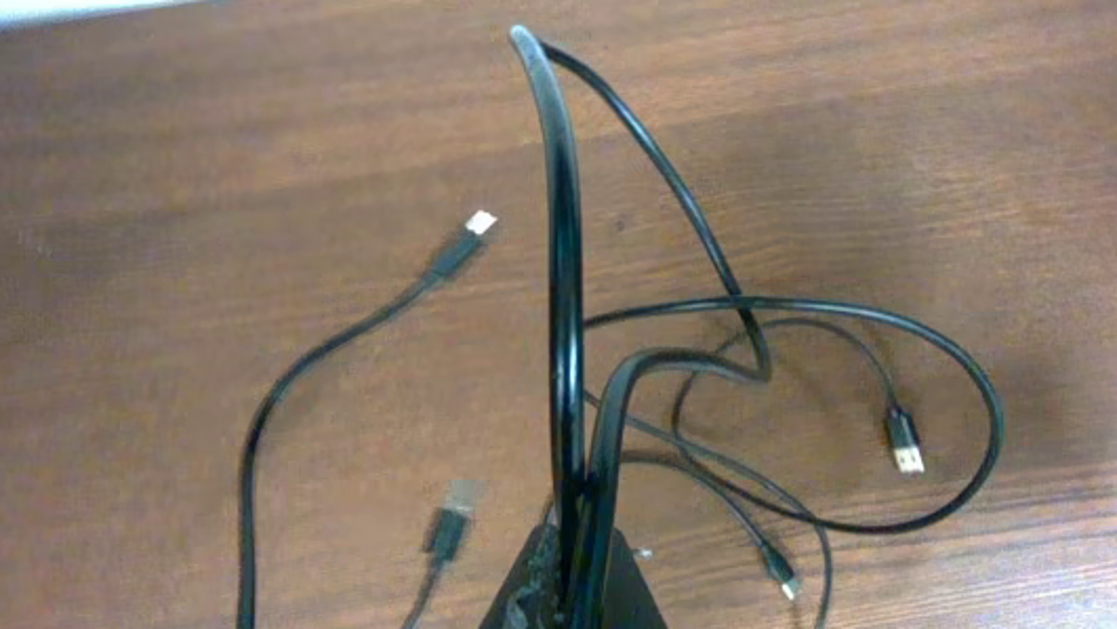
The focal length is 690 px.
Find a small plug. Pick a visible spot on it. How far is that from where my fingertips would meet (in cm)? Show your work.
Where the fingertips would meet: at (586, 562), depth ≈ 9.5 cm
Small plug: at (901, 434), depth ≈ 36.3 cm
Forward = object depth - fingertip depth = 36.3 - 9.5 = 26.8 cm
Right of the fingertips ≈ 16.5 cm
Down from the fingertips ≈ 2.7 cm
Total distance = sqrt(forward^2 + right^2 + down^2) = sqrt(26.8^2 + 16.5^2 + 2.7^2) = 31.6 cm
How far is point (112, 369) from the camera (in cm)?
37.4
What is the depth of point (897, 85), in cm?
42.6
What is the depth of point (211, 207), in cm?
40.1
